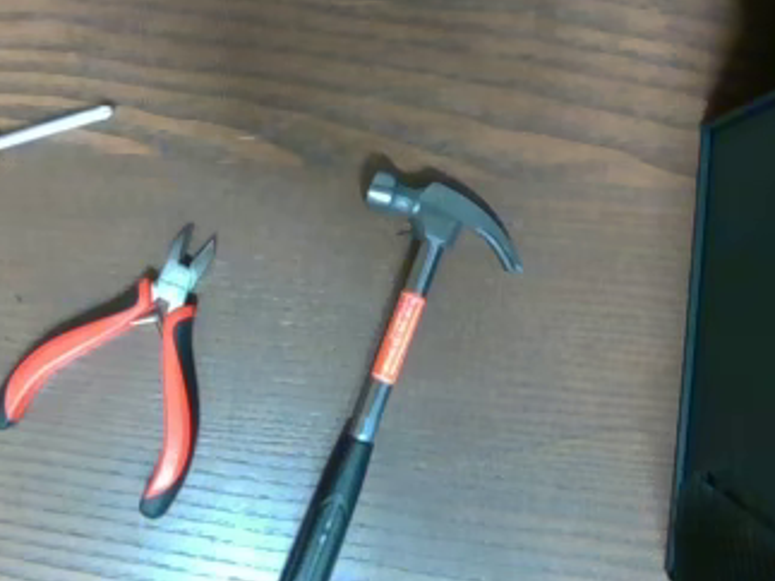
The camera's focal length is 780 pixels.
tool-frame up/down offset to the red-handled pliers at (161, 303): down: 8.8 centimetres
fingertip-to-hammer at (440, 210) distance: 22.1 centimetres
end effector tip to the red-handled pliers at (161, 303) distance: 21.8 centimetres
